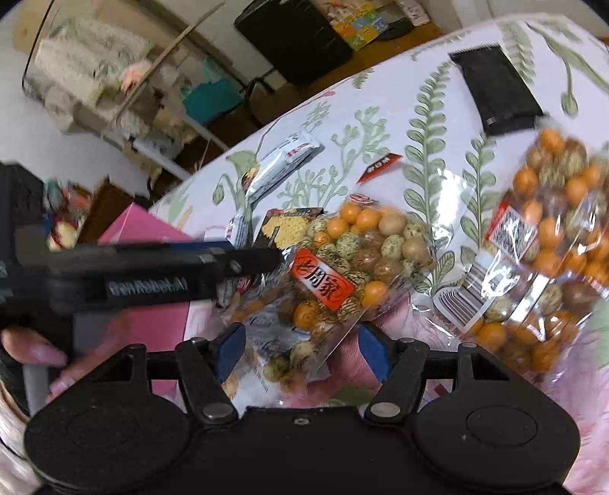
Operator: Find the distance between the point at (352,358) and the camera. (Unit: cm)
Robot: 16.7 centimetres
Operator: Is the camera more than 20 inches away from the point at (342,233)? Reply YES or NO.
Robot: NO
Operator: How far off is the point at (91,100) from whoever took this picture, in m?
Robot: 0.918 metres
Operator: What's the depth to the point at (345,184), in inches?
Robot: 9.0 inches
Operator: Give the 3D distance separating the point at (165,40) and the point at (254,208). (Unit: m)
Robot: 1.664 metres
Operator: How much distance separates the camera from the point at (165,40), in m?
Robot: 1.125 metres
